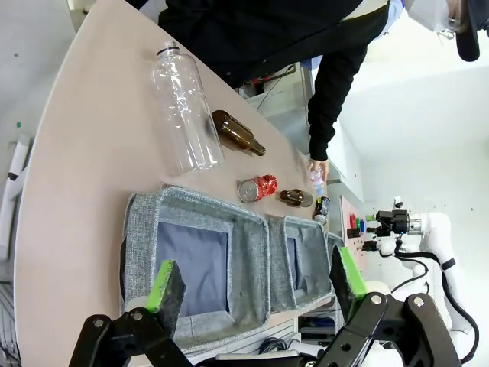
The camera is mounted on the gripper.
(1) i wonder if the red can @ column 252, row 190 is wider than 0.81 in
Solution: yes
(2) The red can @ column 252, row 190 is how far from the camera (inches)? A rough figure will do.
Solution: 24
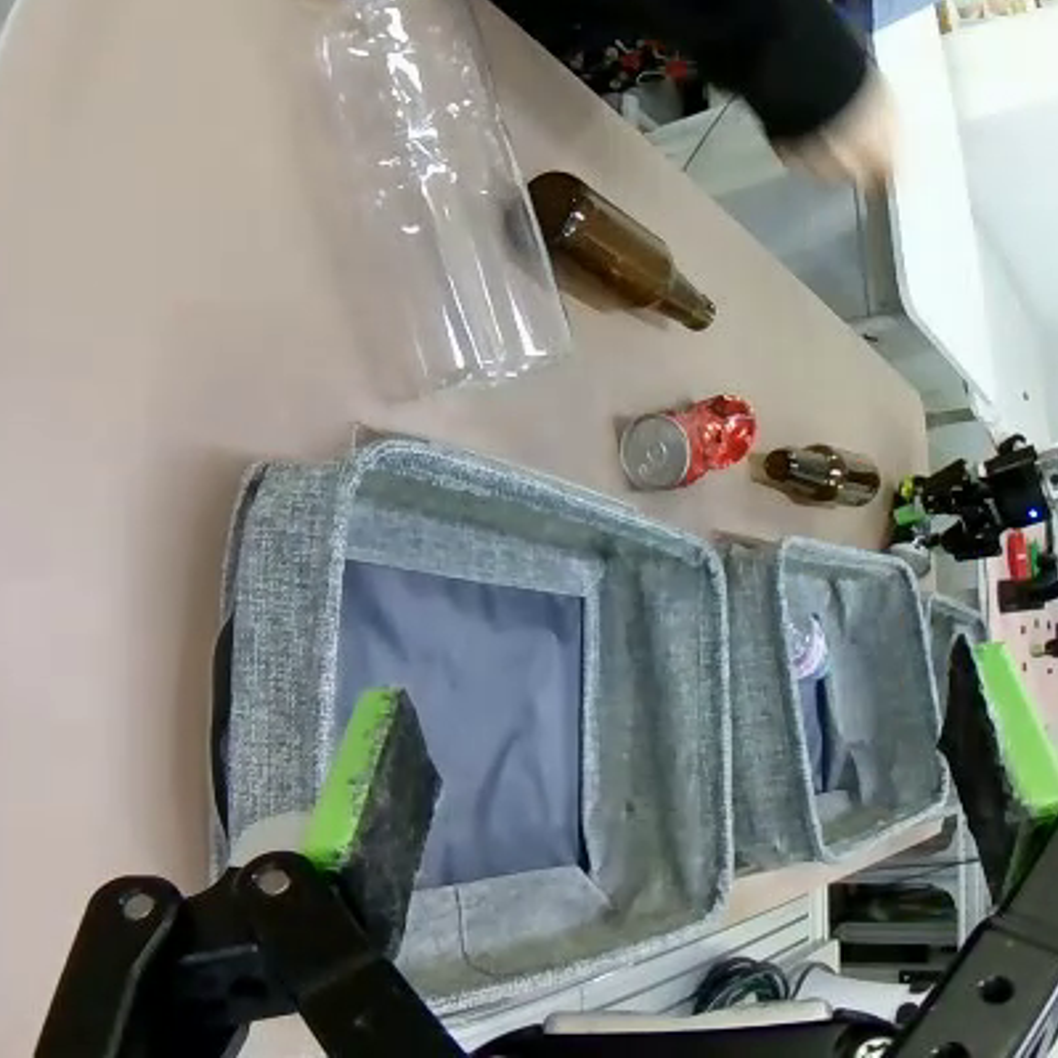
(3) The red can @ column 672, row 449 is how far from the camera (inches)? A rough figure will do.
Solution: 24
